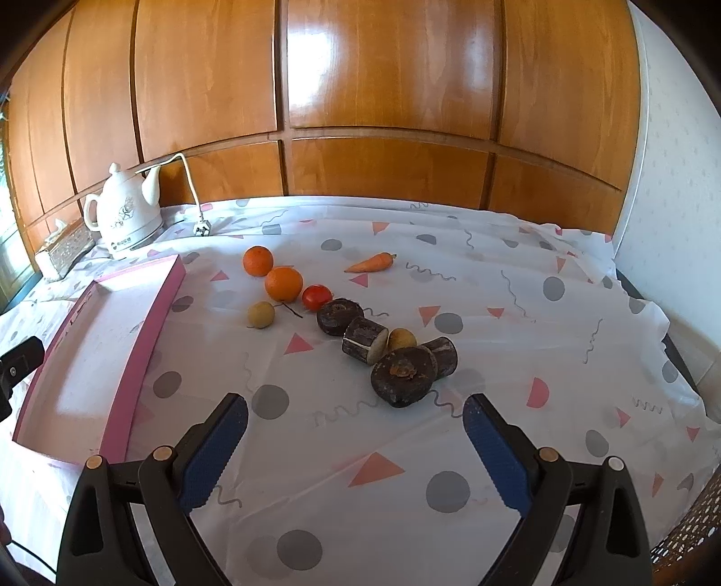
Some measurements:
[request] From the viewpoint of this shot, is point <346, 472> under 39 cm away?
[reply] Yes
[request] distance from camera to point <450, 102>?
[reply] 35.0 cm
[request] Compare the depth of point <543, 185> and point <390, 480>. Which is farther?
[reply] Point <543, 185>
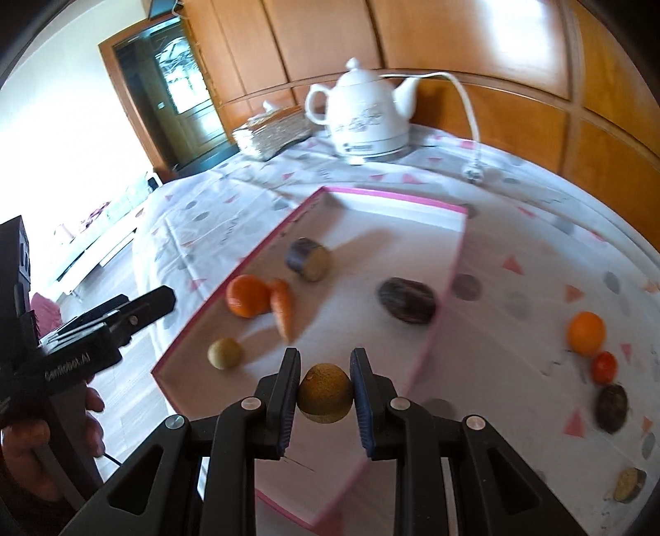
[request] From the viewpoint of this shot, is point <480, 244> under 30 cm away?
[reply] Yes
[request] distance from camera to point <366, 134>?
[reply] 36.1 cm
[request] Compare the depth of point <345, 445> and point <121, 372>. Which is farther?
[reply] Point <121, 372>
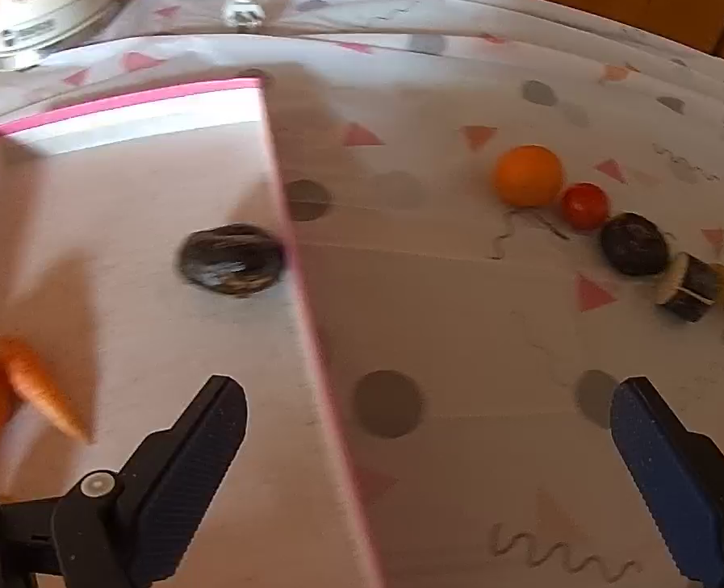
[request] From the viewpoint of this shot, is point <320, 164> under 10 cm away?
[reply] No
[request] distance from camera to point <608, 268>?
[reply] 26.0 cm
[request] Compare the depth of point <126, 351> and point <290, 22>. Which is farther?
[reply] Point <290, 22>
